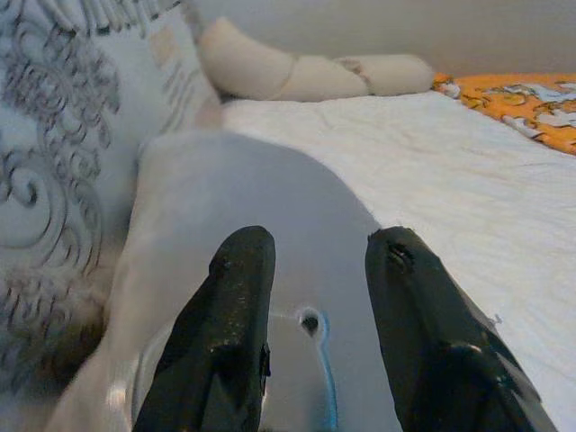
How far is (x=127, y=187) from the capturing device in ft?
1.005

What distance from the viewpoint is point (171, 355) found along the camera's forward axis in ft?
0.200

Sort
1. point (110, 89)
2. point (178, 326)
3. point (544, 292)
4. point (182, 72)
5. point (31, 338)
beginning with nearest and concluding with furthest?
point (178, 326) < point (31, 338) < point (110, 89) < point (544, 292) < point (182, 72)

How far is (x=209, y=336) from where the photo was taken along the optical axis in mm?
61

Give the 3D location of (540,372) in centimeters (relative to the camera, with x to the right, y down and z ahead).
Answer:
(22.2, 13.9, 32.9)

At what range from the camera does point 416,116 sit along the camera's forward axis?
3.207 ft

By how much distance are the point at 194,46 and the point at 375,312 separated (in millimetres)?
961

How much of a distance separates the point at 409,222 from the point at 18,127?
48.7 centimetres

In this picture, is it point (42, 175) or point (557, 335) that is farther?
point (557, 335)

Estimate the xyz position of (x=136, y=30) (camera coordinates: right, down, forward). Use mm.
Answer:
(-186, -222, 432)

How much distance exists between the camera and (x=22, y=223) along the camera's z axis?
17.0cm

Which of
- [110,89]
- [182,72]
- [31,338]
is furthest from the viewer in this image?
[182,72]

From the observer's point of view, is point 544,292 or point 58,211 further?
point 544,292

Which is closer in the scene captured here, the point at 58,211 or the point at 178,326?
the point at 178,326

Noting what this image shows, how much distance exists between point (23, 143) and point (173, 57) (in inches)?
19.10

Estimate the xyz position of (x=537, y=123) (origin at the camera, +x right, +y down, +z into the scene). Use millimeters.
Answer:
(599, -228, 894)

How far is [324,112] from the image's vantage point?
0.989m

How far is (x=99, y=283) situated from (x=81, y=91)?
13.6cm

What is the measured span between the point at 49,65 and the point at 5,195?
101mm

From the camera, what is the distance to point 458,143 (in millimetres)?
824

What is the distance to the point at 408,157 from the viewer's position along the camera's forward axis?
759 mm

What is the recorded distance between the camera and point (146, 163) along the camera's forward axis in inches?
13.10

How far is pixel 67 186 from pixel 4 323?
9.4 cm
